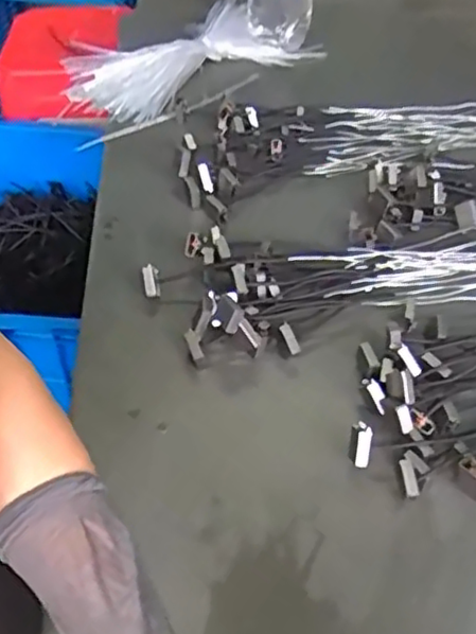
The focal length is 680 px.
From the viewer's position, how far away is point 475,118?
102.8cm

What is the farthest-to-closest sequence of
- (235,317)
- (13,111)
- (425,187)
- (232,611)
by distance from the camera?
(13,111), (425,187), (235,317), (232,611)

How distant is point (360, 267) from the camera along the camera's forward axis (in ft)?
2.597

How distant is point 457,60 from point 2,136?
0.880m

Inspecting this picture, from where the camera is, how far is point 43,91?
1.398 metres

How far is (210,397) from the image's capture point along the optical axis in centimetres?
68.9

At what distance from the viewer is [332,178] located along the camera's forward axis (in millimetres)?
913

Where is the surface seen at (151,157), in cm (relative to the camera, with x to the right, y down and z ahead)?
(-11.5, -21.1, 92.8)

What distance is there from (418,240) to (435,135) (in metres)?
0.251

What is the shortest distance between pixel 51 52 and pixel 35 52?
0.108 ft

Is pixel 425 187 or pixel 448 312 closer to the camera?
pixel 448 312

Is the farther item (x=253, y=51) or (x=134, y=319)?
(x=253, y=51)

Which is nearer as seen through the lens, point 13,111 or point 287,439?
point 287,439

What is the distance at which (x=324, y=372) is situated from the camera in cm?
70.1

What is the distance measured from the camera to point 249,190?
903 mm

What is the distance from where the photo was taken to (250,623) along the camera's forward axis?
541mm

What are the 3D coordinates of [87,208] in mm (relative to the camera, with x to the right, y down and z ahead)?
(-307, -220, 1423)

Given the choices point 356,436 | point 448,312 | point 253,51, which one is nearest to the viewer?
point 356,436

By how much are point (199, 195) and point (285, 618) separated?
53.2cm

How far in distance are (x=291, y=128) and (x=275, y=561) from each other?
2.069ft

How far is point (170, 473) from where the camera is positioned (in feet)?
2.061

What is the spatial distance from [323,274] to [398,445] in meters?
0.235

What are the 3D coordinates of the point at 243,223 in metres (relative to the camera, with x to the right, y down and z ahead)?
(0.008, -0.118, 0.871)
